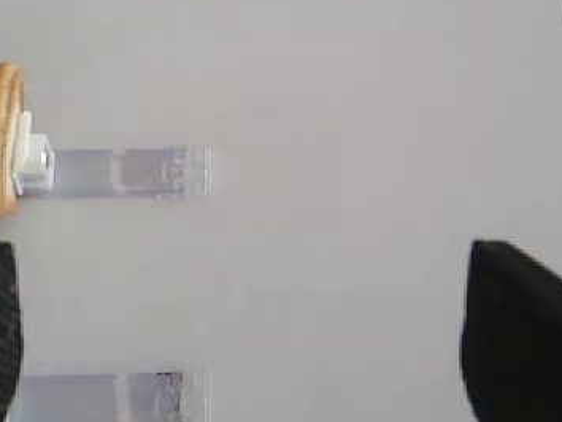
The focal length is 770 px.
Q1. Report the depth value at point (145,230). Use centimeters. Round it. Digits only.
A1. 52

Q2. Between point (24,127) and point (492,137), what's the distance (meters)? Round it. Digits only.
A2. 0.32

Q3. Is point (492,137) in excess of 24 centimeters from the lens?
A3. yep

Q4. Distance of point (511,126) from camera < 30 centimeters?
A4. nope

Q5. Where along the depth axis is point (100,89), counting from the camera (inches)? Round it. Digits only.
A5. 22

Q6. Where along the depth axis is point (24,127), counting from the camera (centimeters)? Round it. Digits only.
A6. 47

